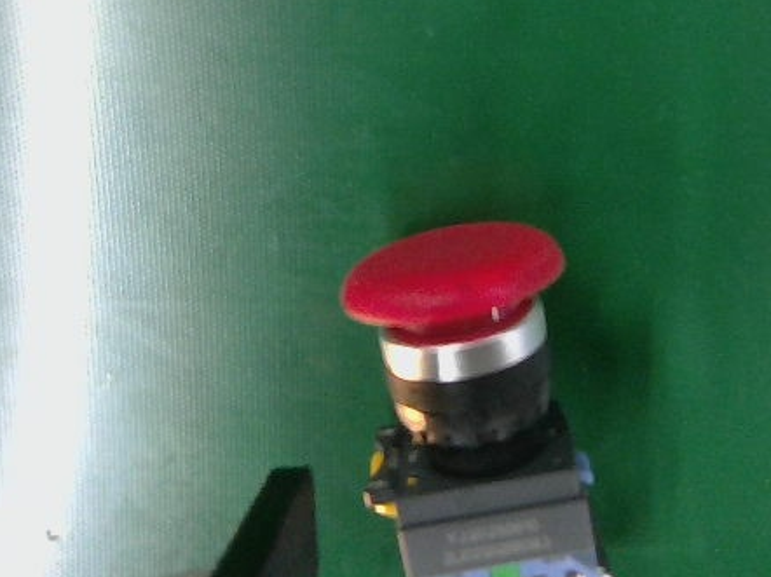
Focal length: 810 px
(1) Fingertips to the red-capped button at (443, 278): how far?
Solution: The distance separating the red-capped button at (443, 278) from the fingertips is 0.054 m.
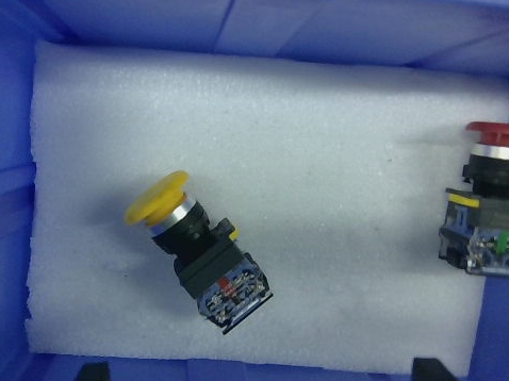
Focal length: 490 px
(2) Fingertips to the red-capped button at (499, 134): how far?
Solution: The distance separating the red-capped button at (499, 134) from the fingertips is 0.177 m.
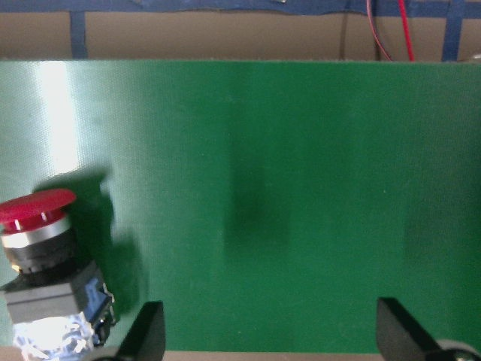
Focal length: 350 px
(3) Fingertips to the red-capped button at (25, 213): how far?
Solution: The distance separating the red-capped button at (25, 213) from the fingertips is 0.115 m.
